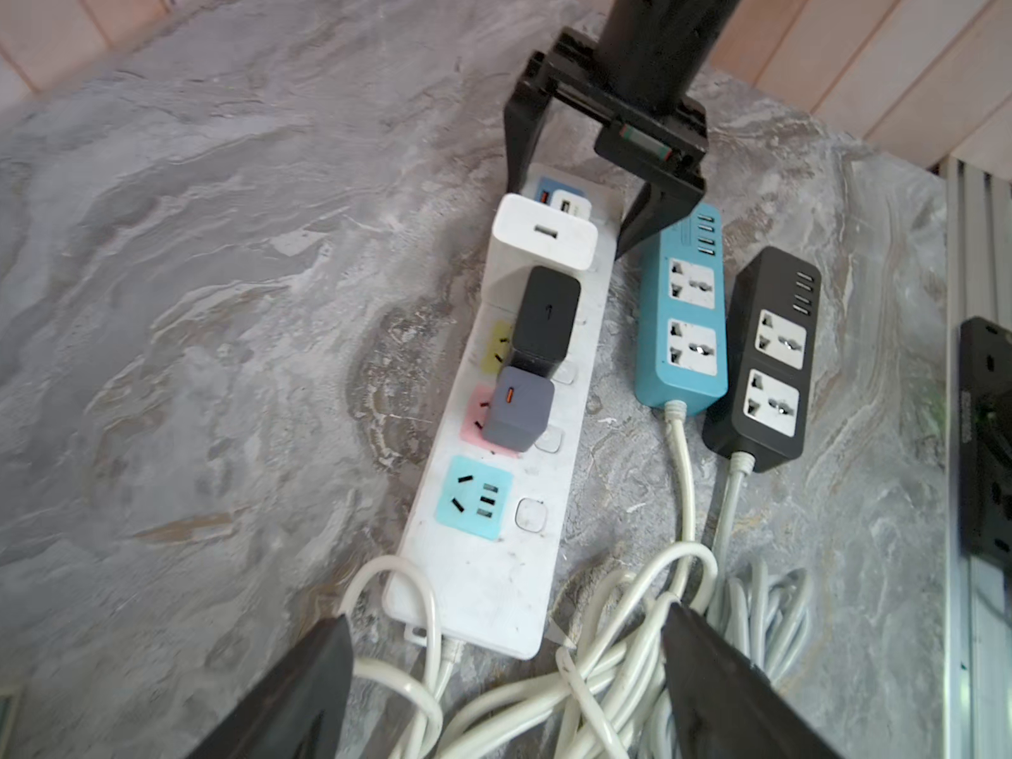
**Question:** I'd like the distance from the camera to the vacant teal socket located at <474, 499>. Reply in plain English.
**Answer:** Depth: 8.7 inches.

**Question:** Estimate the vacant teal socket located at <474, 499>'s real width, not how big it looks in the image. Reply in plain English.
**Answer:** My estimate is 1.3 inches.

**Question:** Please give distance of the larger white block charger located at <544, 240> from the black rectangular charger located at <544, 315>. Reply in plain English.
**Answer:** About 1.5 inches, straight-line.

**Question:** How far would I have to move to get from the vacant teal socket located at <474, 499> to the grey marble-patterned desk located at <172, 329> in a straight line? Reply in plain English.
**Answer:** About 8.4 inches, straight-line.

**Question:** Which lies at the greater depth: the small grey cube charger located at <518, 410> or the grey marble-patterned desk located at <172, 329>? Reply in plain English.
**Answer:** The grey marble-patterned desk, I'd say.

